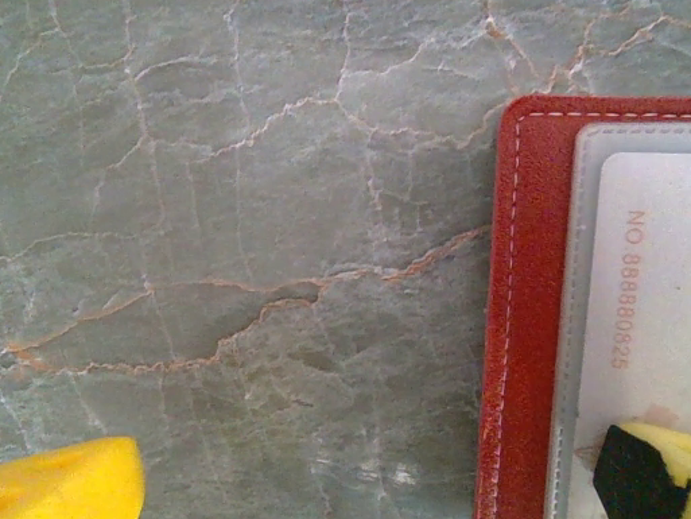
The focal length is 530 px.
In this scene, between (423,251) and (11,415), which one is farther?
(11,415)

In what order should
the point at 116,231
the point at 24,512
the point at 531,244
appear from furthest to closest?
the point at 116,231
the point at 531,244
the point at 24,512

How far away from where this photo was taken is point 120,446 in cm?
8.9

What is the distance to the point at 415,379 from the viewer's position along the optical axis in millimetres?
105

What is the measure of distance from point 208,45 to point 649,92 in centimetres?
8.4

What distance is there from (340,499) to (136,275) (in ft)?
0.208

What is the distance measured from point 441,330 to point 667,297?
0.040 metres

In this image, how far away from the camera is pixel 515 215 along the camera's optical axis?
9.3 cm

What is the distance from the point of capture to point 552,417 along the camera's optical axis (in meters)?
0.095

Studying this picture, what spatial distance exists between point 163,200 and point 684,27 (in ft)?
0.339

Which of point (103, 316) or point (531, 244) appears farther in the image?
point (103, 316)

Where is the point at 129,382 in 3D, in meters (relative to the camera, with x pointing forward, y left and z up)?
(0.117, 0.047, -0.027)

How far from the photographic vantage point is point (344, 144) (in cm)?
10.3

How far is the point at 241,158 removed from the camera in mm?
107

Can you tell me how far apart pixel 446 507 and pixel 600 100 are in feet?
0.271

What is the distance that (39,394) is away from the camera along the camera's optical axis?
122mm

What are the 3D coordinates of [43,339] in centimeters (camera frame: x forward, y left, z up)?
(12.0, 6.7, -1.8)

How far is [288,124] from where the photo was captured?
0.104 meters

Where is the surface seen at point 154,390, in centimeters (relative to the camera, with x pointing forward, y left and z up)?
(11.6, 4.1, -2.8)

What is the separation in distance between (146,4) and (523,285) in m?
0.093

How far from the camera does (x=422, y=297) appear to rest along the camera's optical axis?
0.337 feet

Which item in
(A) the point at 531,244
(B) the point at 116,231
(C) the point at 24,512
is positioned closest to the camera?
(C) the point at 24,512

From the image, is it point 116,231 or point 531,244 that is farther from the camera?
point 116,231
